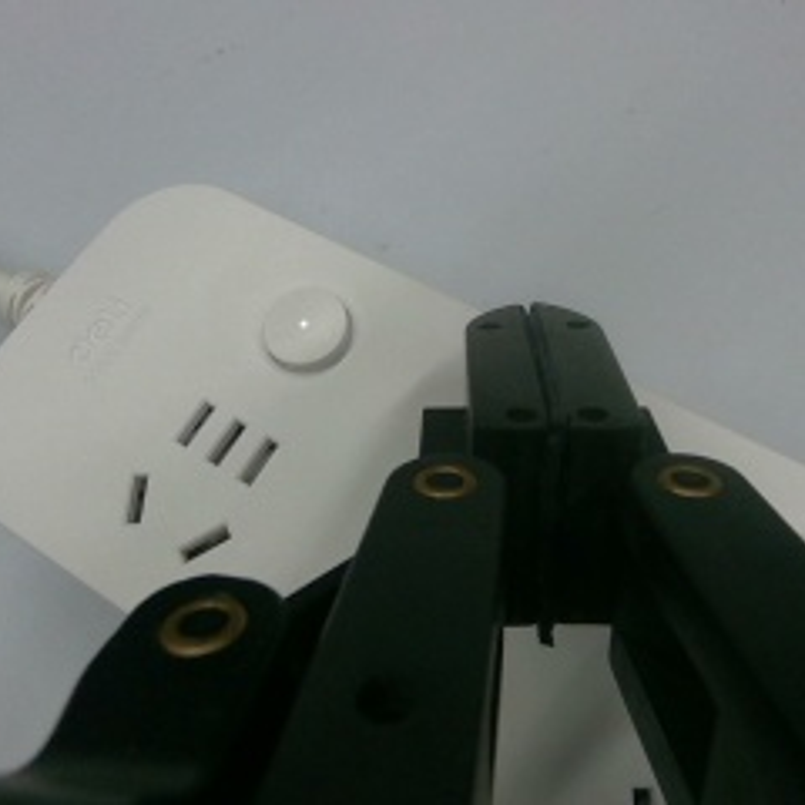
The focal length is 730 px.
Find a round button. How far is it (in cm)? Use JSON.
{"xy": [310, 330], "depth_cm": 11.9}
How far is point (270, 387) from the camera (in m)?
0.117
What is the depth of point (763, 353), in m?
0.146
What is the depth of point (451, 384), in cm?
11.5
